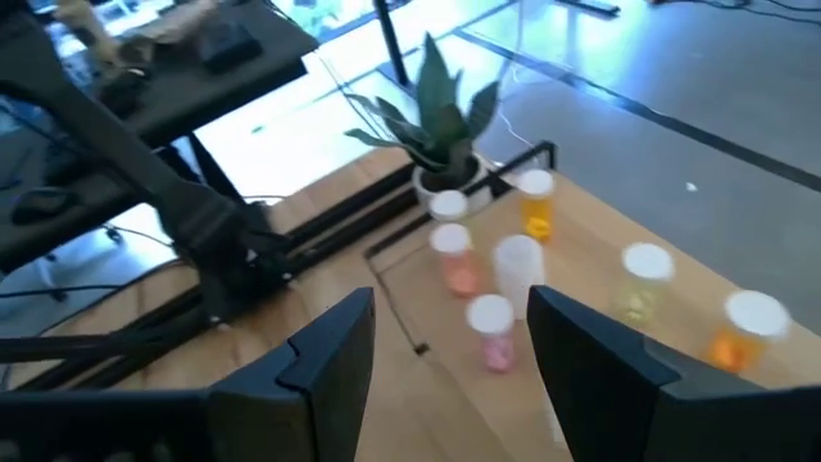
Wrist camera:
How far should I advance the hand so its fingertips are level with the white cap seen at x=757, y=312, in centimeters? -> Estimated 8.8 centimeters.
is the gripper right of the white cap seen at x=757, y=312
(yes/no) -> no
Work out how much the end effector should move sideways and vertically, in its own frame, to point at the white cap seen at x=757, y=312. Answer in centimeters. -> The gripper should go 16.4 centimeters right and 5.7 centimeters down.
